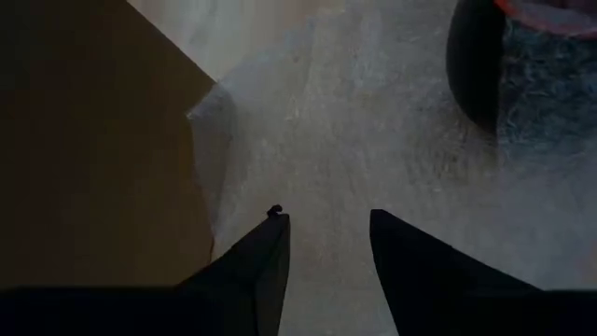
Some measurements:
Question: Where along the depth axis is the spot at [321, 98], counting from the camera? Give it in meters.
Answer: around 0.261 m

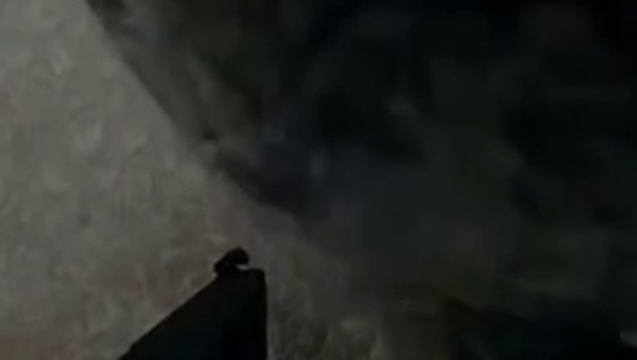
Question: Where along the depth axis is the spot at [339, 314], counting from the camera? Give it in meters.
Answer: around 0.114 m

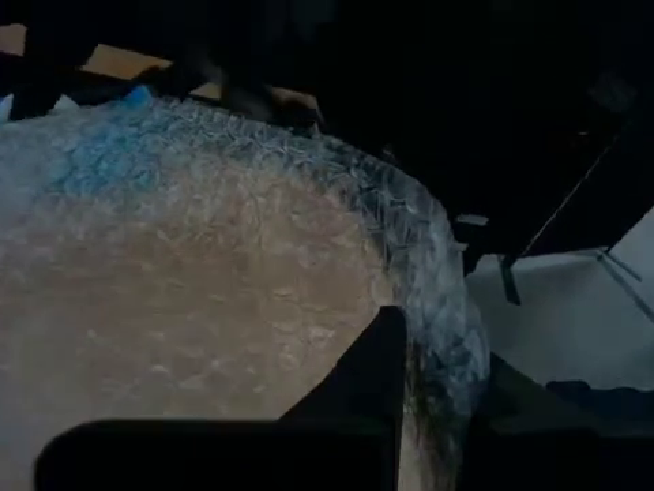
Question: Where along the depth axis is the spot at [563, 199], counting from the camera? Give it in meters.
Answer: around 1.654 m

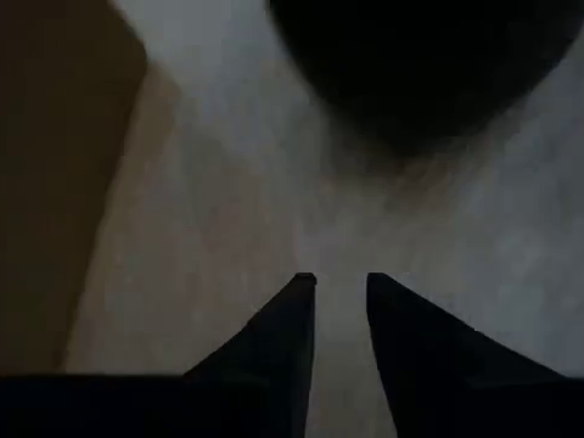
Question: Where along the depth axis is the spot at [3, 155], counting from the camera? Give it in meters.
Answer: around 0.156 m

